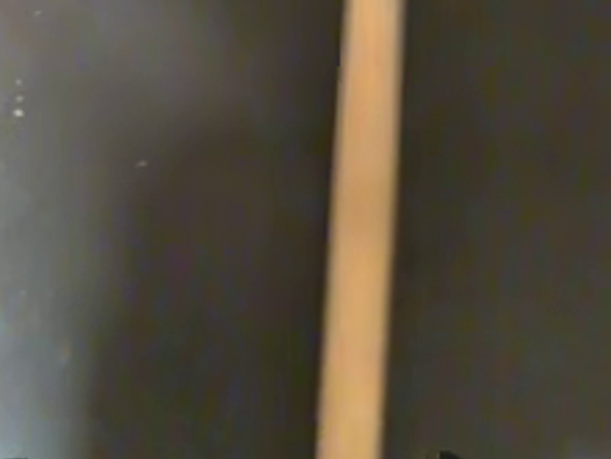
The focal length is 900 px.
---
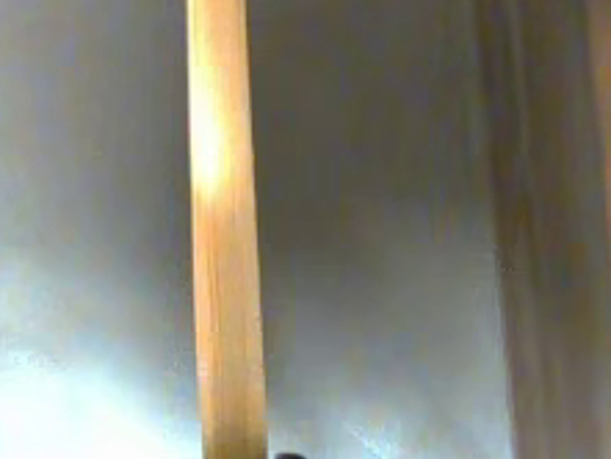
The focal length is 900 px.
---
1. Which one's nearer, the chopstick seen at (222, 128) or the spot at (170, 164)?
The chopstick seen at (222, 128)
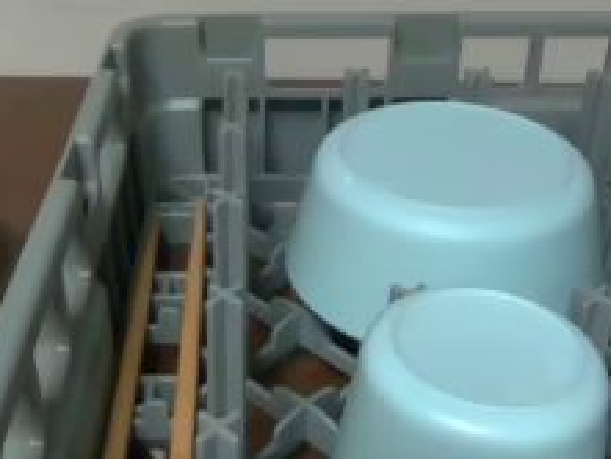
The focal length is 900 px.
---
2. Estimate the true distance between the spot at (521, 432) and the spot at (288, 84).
28.7 cm
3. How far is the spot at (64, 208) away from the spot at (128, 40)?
15.4 cm
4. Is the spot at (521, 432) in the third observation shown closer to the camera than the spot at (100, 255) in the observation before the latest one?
No
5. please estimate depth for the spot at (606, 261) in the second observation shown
15.1 cm
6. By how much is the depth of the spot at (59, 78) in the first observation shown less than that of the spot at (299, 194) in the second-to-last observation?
3.4 cm
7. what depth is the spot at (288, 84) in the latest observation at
44.8 cm
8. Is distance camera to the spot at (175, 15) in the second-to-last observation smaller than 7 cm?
No
